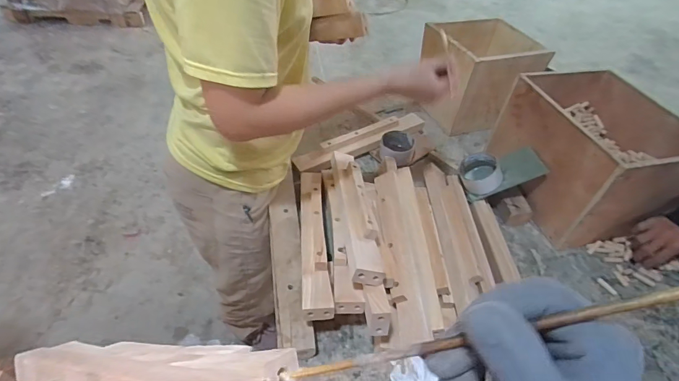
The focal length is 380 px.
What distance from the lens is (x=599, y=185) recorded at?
690 mm

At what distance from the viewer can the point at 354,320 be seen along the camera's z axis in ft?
2.193

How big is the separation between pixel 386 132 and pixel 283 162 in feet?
1.056

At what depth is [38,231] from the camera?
67.21 inches

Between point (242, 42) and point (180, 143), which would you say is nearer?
point (242, 42)

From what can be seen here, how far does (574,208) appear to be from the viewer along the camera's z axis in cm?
75.4

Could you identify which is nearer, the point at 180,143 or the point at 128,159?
the point at 180,143

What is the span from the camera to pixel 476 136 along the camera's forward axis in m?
1.105

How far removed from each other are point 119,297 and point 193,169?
1.092 meters

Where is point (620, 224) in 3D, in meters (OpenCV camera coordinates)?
(0.595, 0.072, 0.803)

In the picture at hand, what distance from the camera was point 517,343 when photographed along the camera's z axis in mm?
153

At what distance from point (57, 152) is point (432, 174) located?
2.161 m

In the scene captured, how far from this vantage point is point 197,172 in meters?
0.717

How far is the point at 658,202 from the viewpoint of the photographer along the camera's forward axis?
0.769m

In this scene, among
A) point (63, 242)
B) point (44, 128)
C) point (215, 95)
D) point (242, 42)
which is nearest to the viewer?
point (242, 42)

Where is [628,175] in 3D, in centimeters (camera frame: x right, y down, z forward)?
(50.7, -2.6, 66.6)

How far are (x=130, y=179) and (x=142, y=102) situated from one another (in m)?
0.580

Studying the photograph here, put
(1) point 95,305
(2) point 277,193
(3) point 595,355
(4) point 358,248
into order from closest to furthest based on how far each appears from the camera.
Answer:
(3) point 595,355 < (4) point 358,248 < (2) point 277,193 < (1) point 95,305

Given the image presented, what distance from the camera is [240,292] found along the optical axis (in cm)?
101.5

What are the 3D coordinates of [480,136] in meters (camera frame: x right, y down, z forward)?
(0.409, -0.157, 1.109)

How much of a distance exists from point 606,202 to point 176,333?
56.29 inches

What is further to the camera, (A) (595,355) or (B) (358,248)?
(B) (358,248)

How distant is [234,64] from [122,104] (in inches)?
86.60
